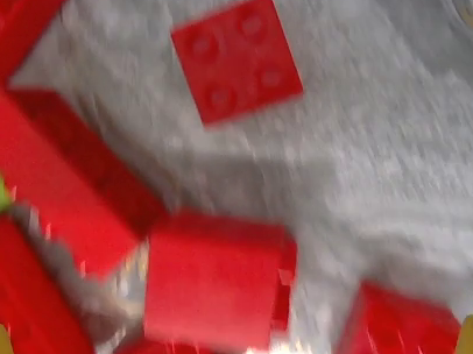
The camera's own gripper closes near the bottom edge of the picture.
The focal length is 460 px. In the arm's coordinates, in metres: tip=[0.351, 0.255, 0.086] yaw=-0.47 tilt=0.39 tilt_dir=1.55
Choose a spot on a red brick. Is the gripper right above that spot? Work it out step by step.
Red brick: pixel (216, 285)
Where the gripper would land: (256, 284)
Offset right in the image ≈ -0.012 m
Offset up in the image ≈ -0.001 m
Image right, in the arm's axes = (cos(yaw), sin(yaw)) = (cos(-0.47), sin(-0.47)) = (0.892, -0.453)
Image up, in the arm's axes = (-sin(yaw), cos(yaw)) = (0.453, 0.892)
Move = offset right × image right + offset up × image up = -0.012 × (0.892, -0.453) + (-0.001) × (0.453, 0.892) = (-0.011, 0.005) m
Goal = tip + move = (0.351, 0.255) + (-0.011, 0.005) = (0.340, 0.260) m
Distance to move = √((-0.011)² + 0.005²) = 0.012 m
Lined up (within 0.02 m)? 0.012 < 0.02, so yes
